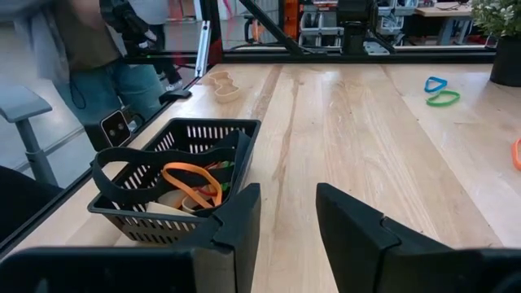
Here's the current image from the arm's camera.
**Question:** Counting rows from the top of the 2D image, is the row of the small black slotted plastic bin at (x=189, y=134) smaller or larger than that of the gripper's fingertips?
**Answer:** Smaller

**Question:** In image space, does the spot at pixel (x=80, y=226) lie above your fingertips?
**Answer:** No

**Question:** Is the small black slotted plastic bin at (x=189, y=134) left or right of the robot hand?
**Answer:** Left

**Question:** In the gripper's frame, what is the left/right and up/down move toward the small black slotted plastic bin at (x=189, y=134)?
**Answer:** Left 0.099 m; down 0.044 m

